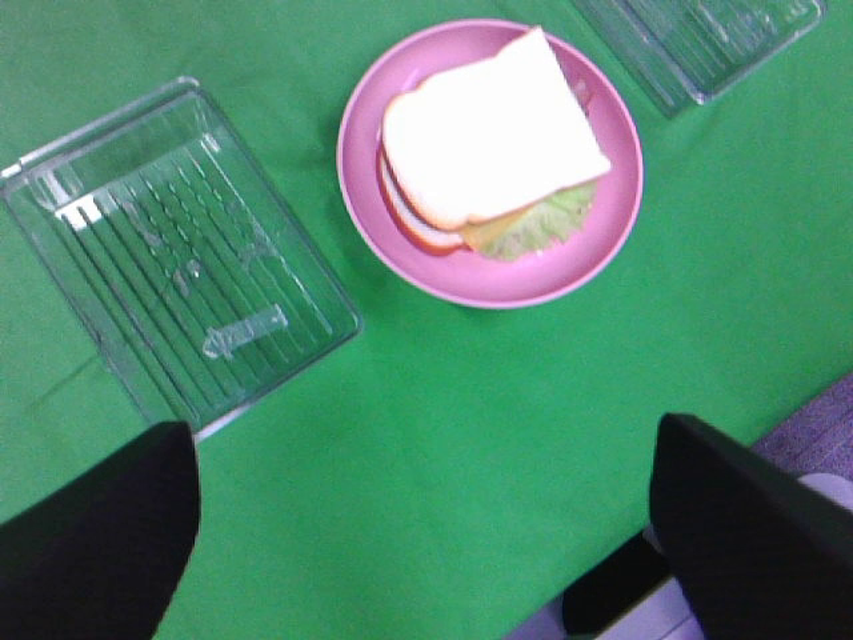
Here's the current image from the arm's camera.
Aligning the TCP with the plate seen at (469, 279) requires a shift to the right.
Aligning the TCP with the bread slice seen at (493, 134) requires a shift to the right.
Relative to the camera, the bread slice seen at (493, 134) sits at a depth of 42.0 centimeters.
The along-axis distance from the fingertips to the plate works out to 31.8 centimeters.
